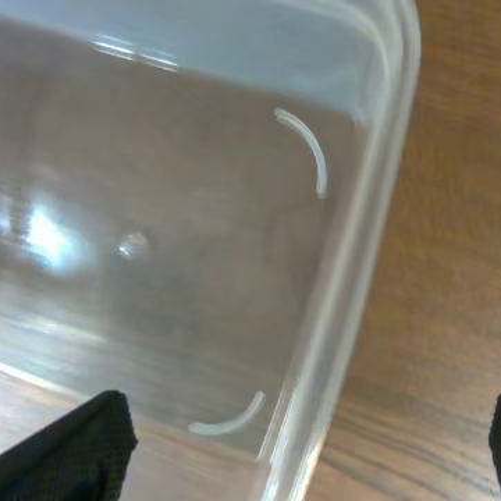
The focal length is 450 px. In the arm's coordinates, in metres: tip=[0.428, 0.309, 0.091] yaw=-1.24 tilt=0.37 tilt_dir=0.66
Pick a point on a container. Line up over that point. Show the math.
Container: at (132, 150)
Going straight down, the gripper lands at: (336, 313)
Error right in the picture ≈ -0.091 m
Error up in the picture ≈ 0.069 m
Picture right, in the arm's axes = (cos(yaw), sin(yaw)) = (cos(-1.24), sin(-1.24)) = (0.325, -0.946)
Picture up, in the arm's axes = (-sin(yaw), cos(yaw)) = (0.946, 0.325)
Move = error right × picture right + error up × picture up = -0.091 × (0.325, -0.946) + 0.069 × (0.946, 0.325) = (0.036, 0.109) m
Target = tip + move = (0.428, 0.309) + (0.036, 0.109) = (0.464, 0.418) m
Distance to move = √(0.036² + 0.109²) = 0.115 m
Lined up to begin with (within 0.02 m)? 0.115 ≥ 0.02, so no
